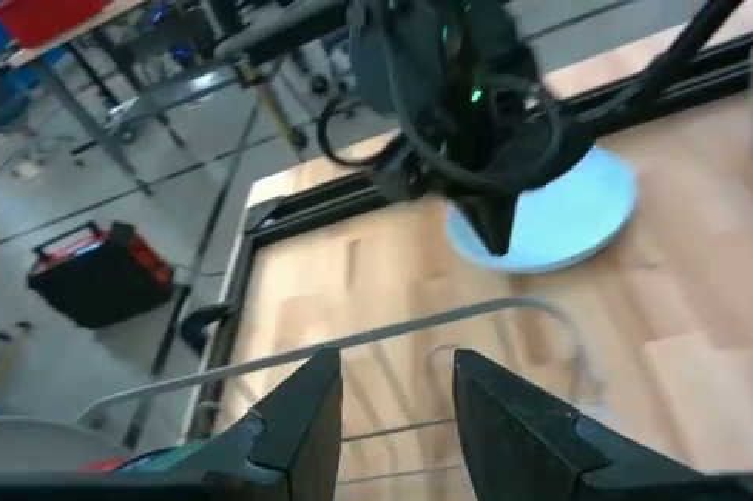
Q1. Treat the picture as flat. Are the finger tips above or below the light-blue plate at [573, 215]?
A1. below

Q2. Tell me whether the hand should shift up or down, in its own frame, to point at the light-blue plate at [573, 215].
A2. down

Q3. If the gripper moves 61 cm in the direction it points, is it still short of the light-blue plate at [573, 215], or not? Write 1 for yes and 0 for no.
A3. 0

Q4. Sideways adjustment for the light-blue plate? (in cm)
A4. right by 20.5 cm

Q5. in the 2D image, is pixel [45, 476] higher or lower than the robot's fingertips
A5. lower

